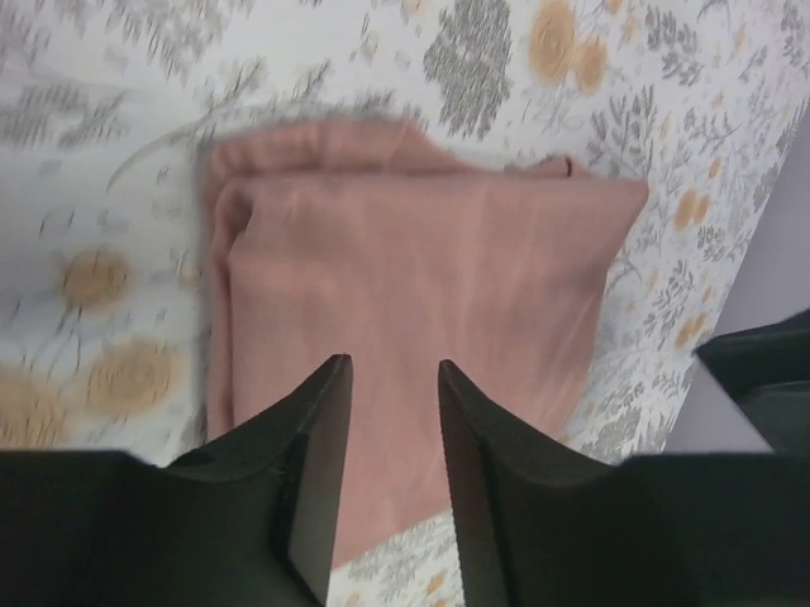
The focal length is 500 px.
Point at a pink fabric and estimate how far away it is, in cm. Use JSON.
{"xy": [398, 256], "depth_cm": 20.5}
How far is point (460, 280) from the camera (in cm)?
23.4
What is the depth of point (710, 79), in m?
0.384
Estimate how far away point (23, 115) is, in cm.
13.0
